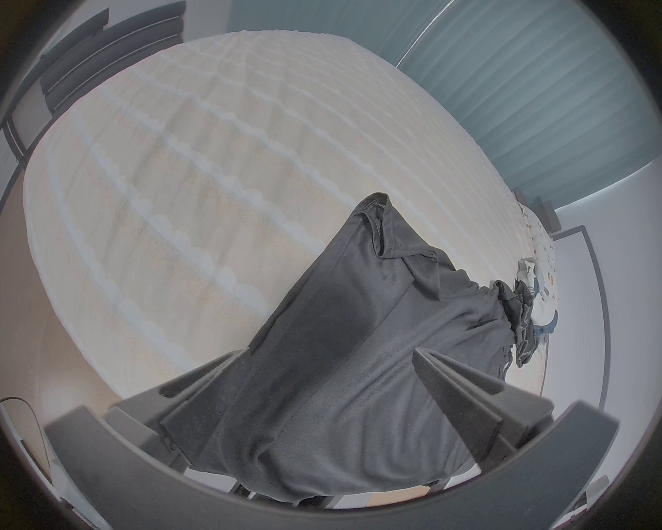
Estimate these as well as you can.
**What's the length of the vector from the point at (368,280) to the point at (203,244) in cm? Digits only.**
15.7

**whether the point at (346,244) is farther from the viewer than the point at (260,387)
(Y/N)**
Y

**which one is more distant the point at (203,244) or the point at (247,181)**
point at (247,181)

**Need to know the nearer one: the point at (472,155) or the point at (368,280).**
point at (368,280)

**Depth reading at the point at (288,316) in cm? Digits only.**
14.3

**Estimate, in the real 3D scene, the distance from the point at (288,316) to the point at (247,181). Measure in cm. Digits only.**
14.0

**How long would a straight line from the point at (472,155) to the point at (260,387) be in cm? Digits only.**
96.5

